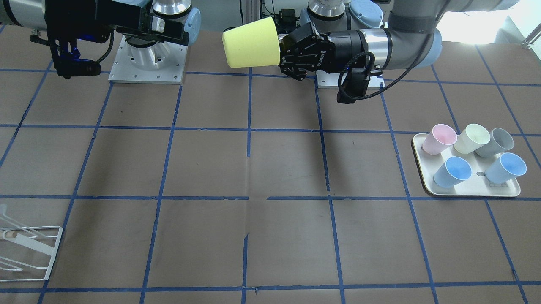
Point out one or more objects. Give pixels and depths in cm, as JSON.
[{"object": "black power adapter", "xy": [287, 16], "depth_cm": 223.1}, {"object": "white wire rack", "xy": [28, 253], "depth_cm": 74.4}]
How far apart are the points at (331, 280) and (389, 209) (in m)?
0.271
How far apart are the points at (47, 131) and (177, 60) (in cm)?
48.4
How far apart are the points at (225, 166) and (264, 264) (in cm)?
30.8
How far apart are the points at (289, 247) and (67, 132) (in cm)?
77.8
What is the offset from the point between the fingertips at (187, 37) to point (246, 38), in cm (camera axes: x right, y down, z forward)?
9.1, -0.2, 0.7
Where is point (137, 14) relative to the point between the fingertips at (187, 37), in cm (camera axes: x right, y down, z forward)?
-3.7, 0.7, -8.8
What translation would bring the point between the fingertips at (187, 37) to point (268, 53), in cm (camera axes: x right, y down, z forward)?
12.6, 1.9, 1.8
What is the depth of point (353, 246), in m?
0.797
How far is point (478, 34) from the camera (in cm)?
275.5
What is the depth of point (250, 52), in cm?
47.0
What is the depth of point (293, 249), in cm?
78.7
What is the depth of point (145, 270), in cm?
74.2
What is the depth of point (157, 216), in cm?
80.8
